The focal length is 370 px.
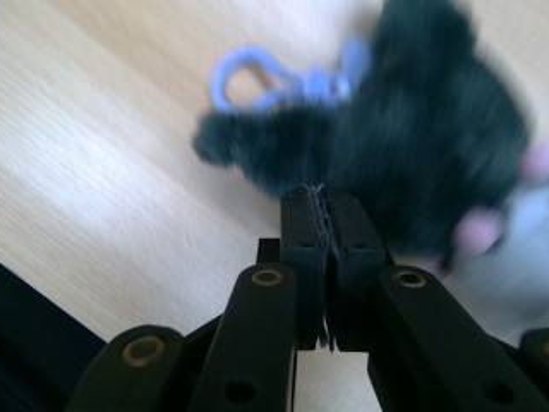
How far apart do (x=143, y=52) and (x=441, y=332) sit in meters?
0.145

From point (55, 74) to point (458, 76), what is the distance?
147mm

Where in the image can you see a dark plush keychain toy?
[429,136]

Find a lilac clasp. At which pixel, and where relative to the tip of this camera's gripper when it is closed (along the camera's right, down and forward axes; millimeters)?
(266, 78), offset (-15, -57, 36)

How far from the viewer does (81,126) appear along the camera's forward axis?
0.492 feet

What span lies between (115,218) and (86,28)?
7.6 centimetres

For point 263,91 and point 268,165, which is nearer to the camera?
point 268,165

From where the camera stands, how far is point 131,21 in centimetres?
14.8

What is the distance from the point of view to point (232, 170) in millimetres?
149

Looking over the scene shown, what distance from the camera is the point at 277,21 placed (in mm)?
147

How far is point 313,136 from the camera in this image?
4.60 inches

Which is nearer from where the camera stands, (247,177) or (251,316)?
(251,316)

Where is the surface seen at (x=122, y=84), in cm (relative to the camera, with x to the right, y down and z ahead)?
(-6.0, -4.8, 14.9)

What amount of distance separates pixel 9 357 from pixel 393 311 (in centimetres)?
16.7

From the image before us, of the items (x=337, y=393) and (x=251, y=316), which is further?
(x=337, y=393)

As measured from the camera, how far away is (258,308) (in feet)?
0.211

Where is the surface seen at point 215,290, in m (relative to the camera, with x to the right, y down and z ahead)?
(-0.024, 0.034, 0.151)

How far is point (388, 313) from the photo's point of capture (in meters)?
0.066

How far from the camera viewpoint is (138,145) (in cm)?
15.0
